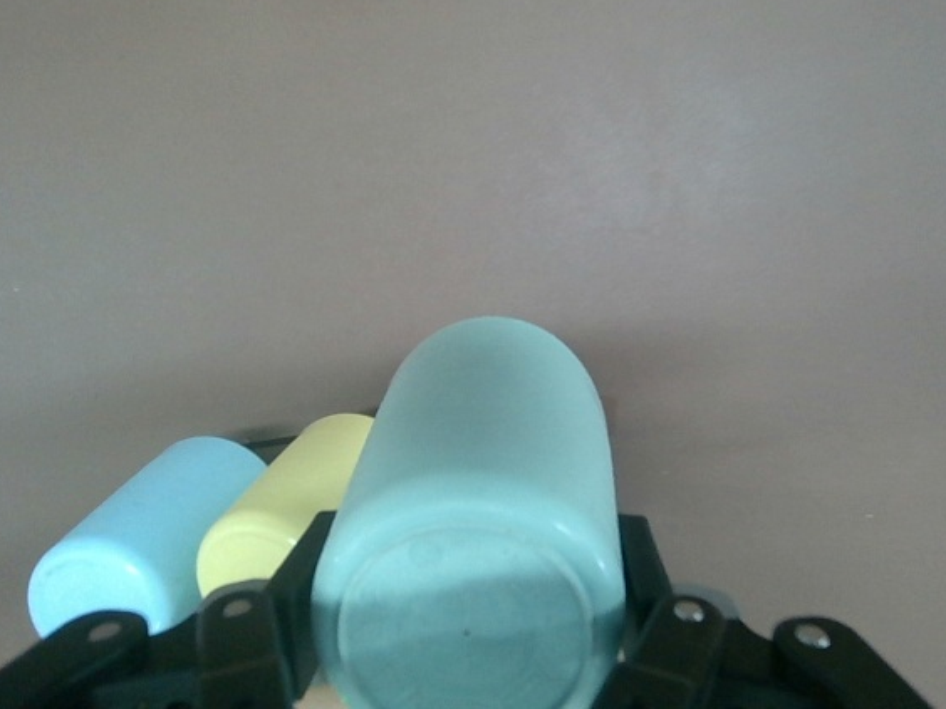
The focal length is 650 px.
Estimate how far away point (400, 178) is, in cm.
38.5
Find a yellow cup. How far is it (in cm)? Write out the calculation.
Pixel: (302, 483)
Endpoints: (202, 594), (367, 418)
Span in the image = sqrt((367 - 202)^2 + (594 - 418)^2) = 241 px
True span ≈ 10.0 cm
Distance = focal length * true span / span in the image = 650 * 10.0 / 241 = 27.0 cm
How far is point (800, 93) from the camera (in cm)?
36.2
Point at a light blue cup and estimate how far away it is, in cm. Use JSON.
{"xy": [470, 590], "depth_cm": 11.2}
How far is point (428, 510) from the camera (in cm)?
11.1
